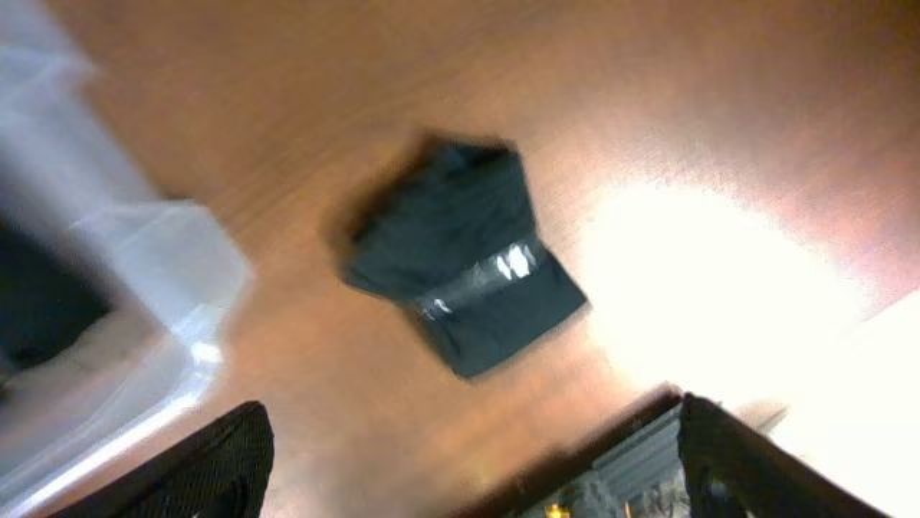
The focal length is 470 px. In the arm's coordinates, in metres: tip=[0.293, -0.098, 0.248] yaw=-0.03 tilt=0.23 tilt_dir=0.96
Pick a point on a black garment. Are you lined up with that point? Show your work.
Black garment: at (457, 213)
Going straight down, the gripper lands at: (413, 225)
Gap right in the image ~ 0.032 m
Gap up in the image ~ 0.008 m
Image right, in the arm's axes = (cos(yaw), sin(yaw)) = (cos(-0.03), sin(-0.03)) = (1.000, -0.030)
Image up, in the arm's axes = (-sin(yaw), cos(yaw)) = (0.030, 1.000)
Move = gap right * image right + gap up * image up = 0.032 * (1.000, -0.030) + 0.008 * (0.030, 1.000) = (0.032, 0.007) m
Goal = tip + move = (0.293, -0.098) + (0.032, 0.007) = (0.325, -0.091) m
Distance to move = sqrt(0.032**2 + 0.007**2) = 0.033 m
Lined up (within 0.02 m)? 0.033 >= 0.02, so no
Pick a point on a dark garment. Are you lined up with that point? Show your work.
Dark garment: at (52, 307)
Going straight down, the gripper lands at: (413, 225)
Gap right in the image ~ -0.248 m
Gap up in the image ~ -0.053 m
Image right, in the arm's axes = (cos(yaw), sin(yaw)) = (cos(-0.03), sin(-0.03)) = (1.000, -0.030)
Image up, in the arm's axes = (-sin(yaw), cos(yaw)) = (0.030, 1.000)
Move = gap right * image right + gap up * image up = -0.248 * (1.000, -0.030) + (-0.053) * (0.030, 1.000) = (-0.250, -0.046) m
Goal = tip + move = (0.293, -0.098) + (-0.250, -0.046) = (0.043, -0.144) m
Distance to move = sqrt((-0.250)**2 + (-0.046)**2) = 0.254 m
Lined up (within 0.02 m)? 0.254 >= 0.02, so no
